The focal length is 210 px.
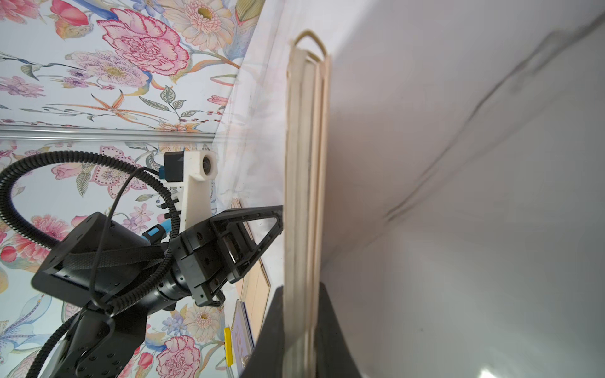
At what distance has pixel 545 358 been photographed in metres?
0.073

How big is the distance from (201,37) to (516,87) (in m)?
0.444

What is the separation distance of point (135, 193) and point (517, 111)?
3.012 ft

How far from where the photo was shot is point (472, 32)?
86mm

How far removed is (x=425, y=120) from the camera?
0.344ft

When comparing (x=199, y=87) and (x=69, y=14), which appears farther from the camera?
(x=199, y=87)

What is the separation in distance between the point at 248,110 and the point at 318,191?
33.1 centimetres

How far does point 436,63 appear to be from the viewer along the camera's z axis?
99mm

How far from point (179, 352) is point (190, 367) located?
0.062m

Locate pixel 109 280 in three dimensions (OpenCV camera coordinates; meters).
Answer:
(-0.163, 0.082, 0.185)

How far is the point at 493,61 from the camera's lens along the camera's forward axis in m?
0.081

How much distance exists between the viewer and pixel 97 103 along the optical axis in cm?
54.5

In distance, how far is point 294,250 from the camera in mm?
70

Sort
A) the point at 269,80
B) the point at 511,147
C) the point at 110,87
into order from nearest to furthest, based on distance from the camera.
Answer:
the point at 511,147
the point at 269,80
the point at 110,87

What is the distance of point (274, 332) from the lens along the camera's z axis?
0.225 feet

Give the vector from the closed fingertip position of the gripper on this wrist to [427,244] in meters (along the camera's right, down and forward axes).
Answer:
(0.066, -0.021, 0.012)

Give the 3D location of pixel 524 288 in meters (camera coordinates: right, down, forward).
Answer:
(0.083, 0.037, 0.077)

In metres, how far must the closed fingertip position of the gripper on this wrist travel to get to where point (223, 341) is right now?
0.920

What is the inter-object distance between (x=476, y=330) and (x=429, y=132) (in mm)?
84

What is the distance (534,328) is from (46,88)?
77.9cm

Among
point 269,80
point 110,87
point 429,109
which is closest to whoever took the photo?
point 429,109

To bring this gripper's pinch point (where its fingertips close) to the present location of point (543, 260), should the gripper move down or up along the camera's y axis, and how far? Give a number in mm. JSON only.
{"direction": "up", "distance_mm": 25}

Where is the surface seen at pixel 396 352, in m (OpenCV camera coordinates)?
(0.060, 0.095, 0.126)

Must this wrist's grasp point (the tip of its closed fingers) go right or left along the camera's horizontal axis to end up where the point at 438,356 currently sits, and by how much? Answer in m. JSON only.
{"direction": "right", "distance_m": 0.070}

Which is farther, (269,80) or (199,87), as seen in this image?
(199,87)

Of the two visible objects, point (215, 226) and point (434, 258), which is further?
point (215, 226)

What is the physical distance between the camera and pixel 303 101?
64 millimetres
